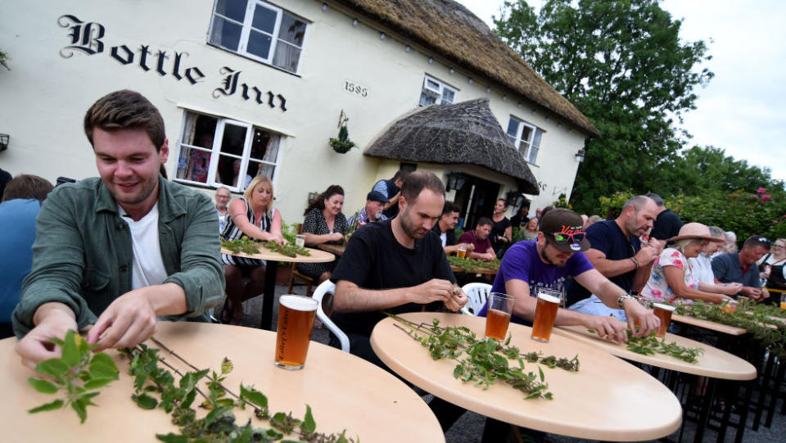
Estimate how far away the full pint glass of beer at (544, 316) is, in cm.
199.0
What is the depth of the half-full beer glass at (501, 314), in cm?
184.8
